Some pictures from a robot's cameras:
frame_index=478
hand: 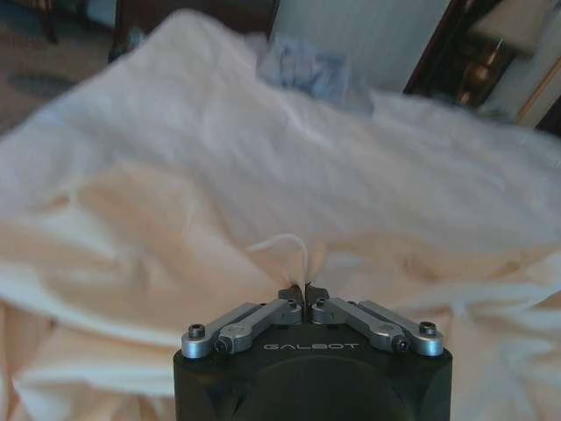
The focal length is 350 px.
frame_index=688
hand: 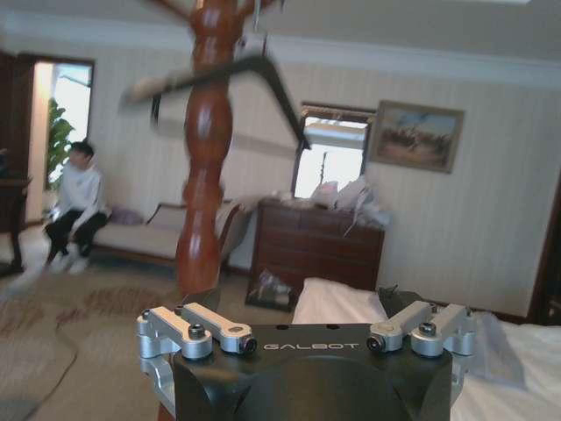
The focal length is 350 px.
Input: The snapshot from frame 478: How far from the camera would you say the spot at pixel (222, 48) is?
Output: The depth is 1.137 m.
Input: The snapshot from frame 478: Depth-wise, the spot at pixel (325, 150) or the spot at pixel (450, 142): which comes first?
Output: The spot at pixel (325, 150), by the look of it.
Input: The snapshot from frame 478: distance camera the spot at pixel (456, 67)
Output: Looks like 3.237 m.
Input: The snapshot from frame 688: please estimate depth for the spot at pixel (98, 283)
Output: 2.891 m or so.
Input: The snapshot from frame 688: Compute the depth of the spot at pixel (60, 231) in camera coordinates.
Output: Depth: 3.081 m.
